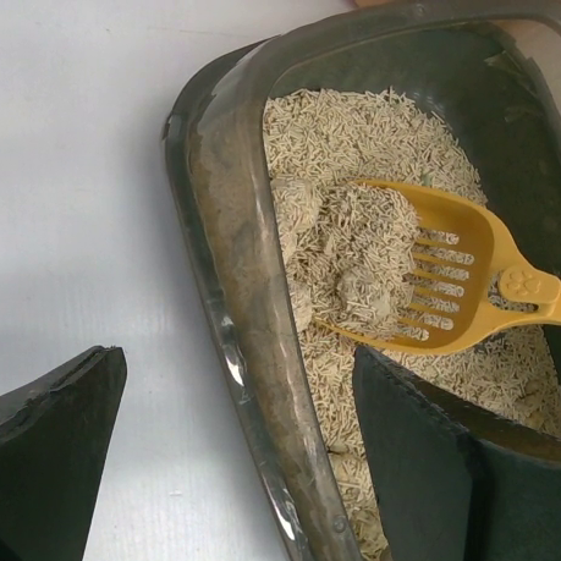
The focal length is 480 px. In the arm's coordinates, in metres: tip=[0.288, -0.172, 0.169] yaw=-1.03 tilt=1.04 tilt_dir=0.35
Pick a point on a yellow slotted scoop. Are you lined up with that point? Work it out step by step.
Yellow slotted scoop: at (457, 225)
Where the gripper would land if lowered vertically: (164, 358)
Gap right in the picture ≈ 0.166 m
Gap up in the picture ≈ 0.080 m
Picture right, in the arm's axes = (cos(yaw), sin(yaw)) = (cos(-1.03), sin(-1.03)) = (0.515, -0.857)
Picture up, in the arm's axes = (-sin(yaw), cos(yaw)) = (0.857, 0.515)
Move = gap right × picture right + gap up × picture up = 0.166 × (0.515, -0.857) + 0.080 × (0.857, 0.515) = (0.154, -0.101) m
New position = tip + move = (0.288, -0.172) + (0.154, -0.101) = (0.442, -0.273) m
Distance to move = √(0.154² + (-0.101)²) = 0.184 m
Lined up (within 0.02 m)? 0.184 ≥ 0.02, so no
